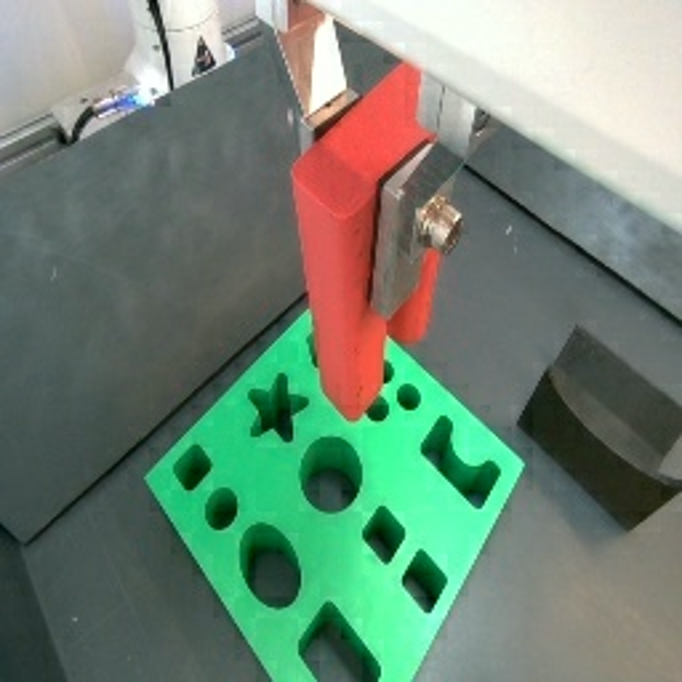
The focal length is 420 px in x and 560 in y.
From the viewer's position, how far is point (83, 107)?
0.665m

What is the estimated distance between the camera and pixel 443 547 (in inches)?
12.77

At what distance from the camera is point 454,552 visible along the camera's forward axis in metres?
0.323

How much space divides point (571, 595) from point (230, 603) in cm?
28.5

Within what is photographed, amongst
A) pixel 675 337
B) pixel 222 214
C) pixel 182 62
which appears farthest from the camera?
pixel 182 62

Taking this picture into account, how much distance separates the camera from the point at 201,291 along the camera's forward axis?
437 mm

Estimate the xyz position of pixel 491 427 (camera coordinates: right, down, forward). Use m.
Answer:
(0.164, 0.065, 0.430)

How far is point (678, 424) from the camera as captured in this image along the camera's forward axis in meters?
0.406

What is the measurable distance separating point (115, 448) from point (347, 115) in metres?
0.367

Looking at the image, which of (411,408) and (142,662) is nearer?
(142,662)

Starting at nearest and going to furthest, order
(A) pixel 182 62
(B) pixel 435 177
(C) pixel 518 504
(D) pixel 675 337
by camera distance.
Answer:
1. (B) pixel 435 177
2. (C) pixel 518 504
3. (D) pixel 675 337
4. (A) pixel 182 62

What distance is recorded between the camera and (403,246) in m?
0.120

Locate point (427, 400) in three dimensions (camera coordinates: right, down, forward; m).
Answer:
(0.087, 0.039, 0.385)

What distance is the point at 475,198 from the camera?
605 millimetres

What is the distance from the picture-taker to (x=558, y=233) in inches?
22.46

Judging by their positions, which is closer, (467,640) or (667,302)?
(467,640)

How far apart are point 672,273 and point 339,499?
464 millimetres

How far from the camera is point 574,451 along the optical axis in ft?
1.278

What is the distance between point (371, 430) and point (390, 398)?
3.1 centimetres

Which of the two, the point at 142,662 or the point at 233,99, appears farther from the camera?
the point at 233,99

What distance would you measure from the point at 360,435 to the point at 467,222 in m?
0.325

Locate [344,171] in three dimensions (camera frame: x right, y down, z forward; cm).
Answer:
(0.4, -3.8, 12.2)

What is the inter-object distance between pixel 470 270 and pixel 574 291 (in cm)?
13.0
